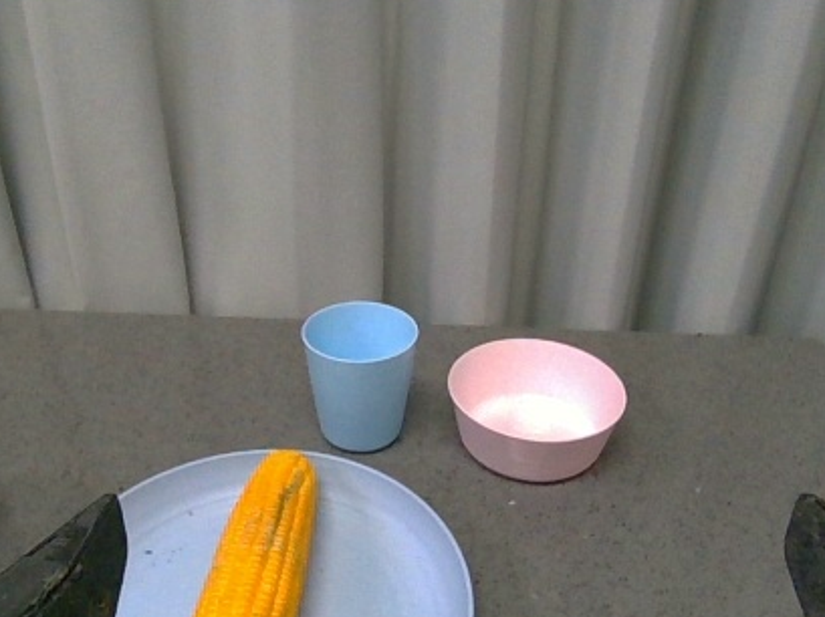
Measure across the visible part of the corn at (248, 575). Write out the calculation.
Actual span ≈ 4.7 cm
Endpoints: (211, 565), (301, 590)
Span in pixels = √((301 − 211)² + (590 − 565)²) = 93 px
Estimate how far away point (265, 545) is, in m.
0.411
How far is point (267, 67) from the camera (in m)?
0.603
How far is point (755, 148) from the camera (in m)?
0.630
